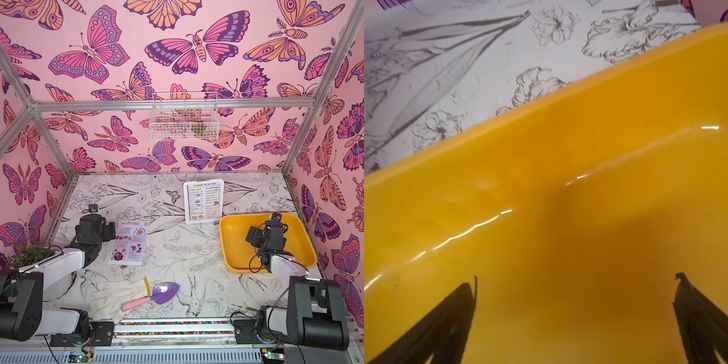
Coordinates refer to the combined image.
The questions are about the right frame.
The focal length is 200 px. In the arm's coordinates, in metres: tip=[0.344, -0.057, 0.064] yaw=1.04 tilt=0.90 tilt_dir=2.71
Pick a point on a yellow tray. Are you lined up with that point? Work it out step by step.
Yellow tray: pixel (602, 157)
Spot straight below the gripper: (581, 290)
Gap right in the picture ≈ 0.018 m
Gap up in the picture ≈ 0.087 m
Picture right, in the arm's axes = (cos(yaw), sin(yaw)) = (cos(1.04), sin(1.04)) = (0.506, 0.862)
Picture up, in the arm's axes = (-sin(yaw), cos(yaw)) = (-0.862, 0.506)
Move = gap right * picture right + gap up * picture up = 0.018 * (0.506, 0.862) + 0.087 * (-0.862, 0.506) = (-0.066, 0.060) m
Goal = tip + move = (0.344, -0.057) + (-0.066, 0.060) = (0.278, 0.003) m
Distance to move = sqrt((-0.066)^2 + 0.060^2) = 0.089 m
Lined up (within 0.02 m)? 0.089 >= 0.02, so no
